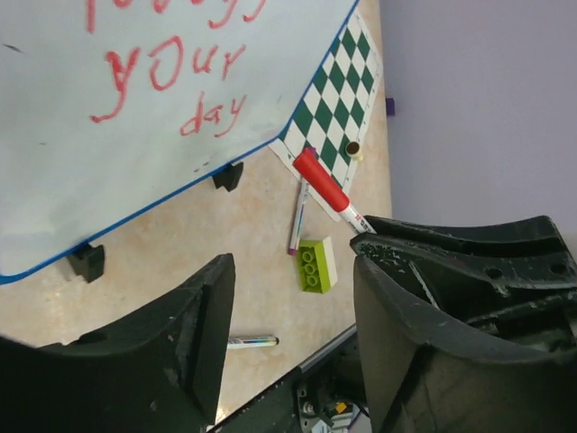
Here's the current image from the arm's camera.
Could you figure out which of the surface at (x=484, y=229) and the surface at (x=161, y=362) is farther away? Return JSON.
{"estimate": "surface at (x=484, y=229)"}
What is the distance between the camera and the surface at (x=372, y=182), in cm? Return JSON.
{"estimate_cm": 66.5}
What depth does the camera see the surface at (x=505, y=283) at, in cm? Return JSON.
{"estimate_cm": 21.3}
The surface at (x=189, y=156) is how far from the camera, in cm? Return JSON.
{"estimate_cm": 29.0}
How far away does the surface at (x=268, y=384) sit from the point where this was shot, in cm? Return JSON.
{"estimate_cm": 44.2}
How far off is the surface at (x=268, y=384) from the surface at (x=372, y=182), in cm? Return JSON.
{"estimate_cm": 37.3}
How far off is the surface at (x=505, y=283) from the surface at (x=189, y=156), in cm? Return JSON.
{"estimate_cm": 22.3}
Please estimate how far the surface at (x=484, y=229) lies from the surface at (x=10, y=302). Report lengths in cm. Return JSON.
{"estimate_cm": 30.2}
